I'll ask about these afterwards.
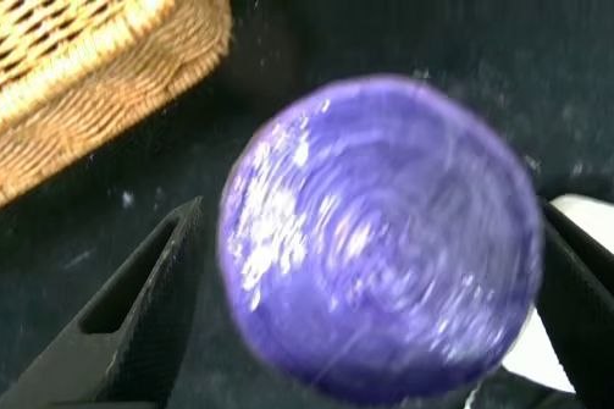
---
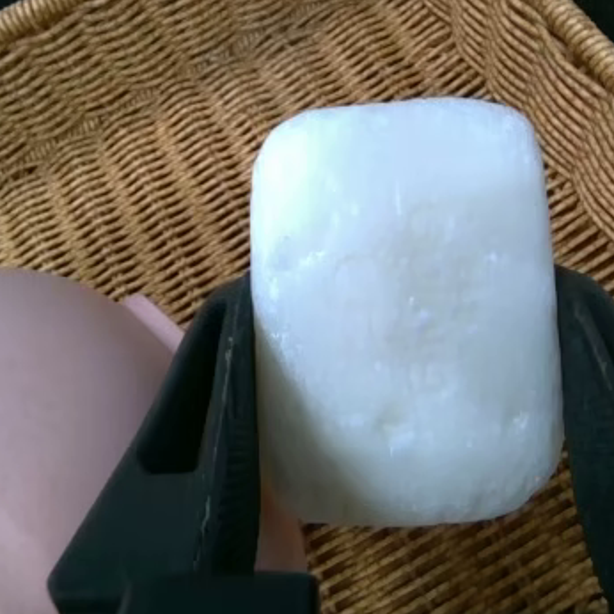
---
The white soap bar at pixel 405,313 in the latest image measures 6.0 centimeters across.
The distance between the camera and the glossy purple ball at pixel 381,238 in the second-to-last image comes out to 7.0 centimeters.
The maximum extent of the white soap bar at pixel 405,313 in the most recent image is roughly 8.8 centimeters.
